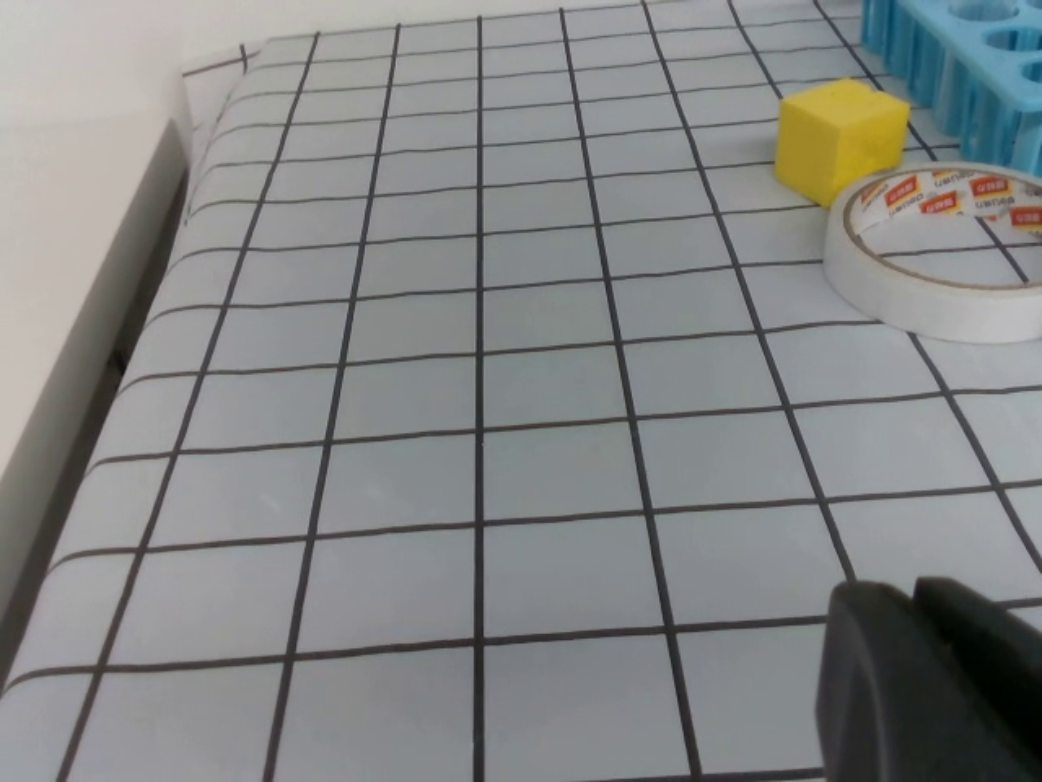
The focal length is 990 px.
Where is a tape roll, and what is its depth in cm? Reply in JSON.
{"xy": [917, 302], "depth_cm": 35.0}
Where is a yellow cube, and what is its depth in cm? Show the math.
Pixel: (840, 129)
Edge pixels: (779, 138), (900, 149)
Apparent size = √((900 - 779)² + (149 - 138)²) = 121 px
Physical size ≈ 5.0 cm
Distance = focal length × physical size / apparent size = 990 × 5.0 / 121 = 40.9 cm
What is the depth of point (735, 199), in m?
0.440
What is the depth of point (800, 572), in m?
0.278
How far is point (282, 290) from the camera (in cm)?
40.9
